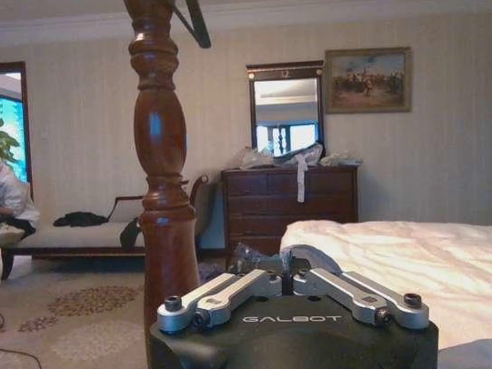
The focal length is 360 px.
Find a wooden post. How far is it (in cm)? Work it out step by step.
Position in the image: (167, 218)
Edge pixels: (136, 149), (185, 146)
Apparent size = sqrt((185 - 136)^2 + (149 - 146)^2) = 49 px
Actual size: about 7.6 cm
Depth = focal length * actual size / apparent size = 360 * 7.6 / 49 = 55.8 cm
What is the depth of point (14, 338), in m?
1.972
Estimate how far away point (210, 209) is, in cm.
343.6
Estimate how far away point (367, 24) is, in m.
3.453
